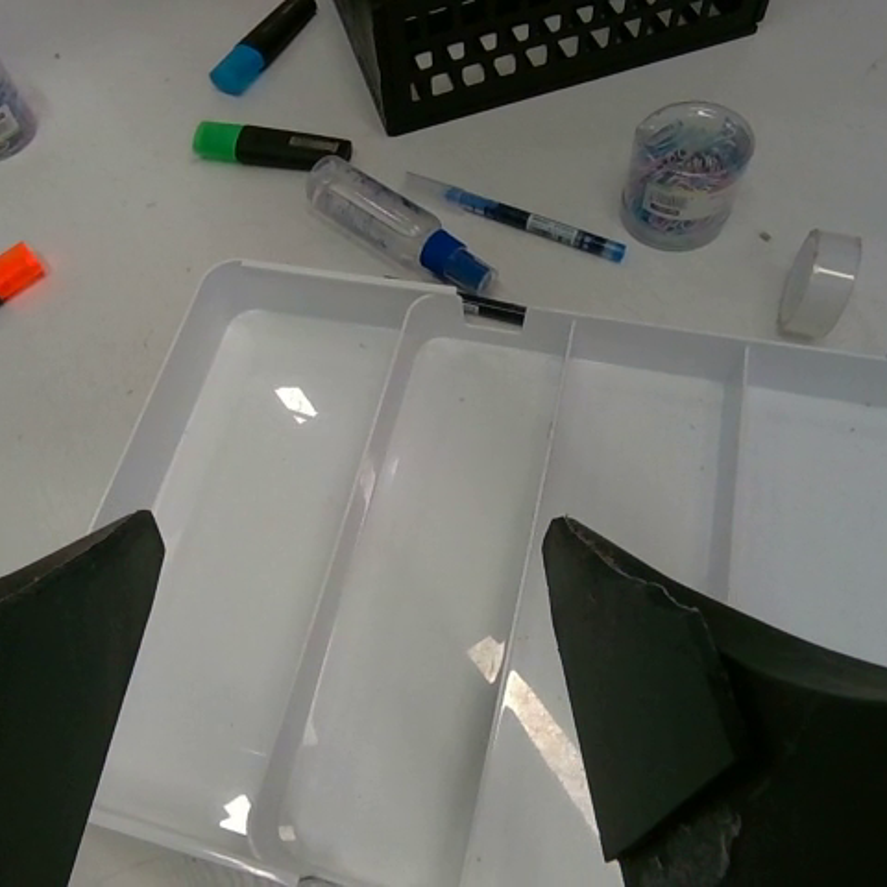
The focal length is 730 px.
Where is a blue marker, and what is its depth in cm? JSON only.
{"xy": [522, 220], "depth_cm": 42.2}
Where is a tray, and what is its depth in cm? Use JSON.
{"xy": [357, 453], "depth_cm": 37.0}
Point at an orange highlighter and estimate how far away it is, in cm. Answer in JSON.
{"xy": [17, 268], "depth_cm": 44.5}
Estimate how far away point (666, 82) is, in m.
0.468
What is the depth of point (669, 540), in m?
0.330
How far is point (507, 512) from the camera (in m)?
0.345
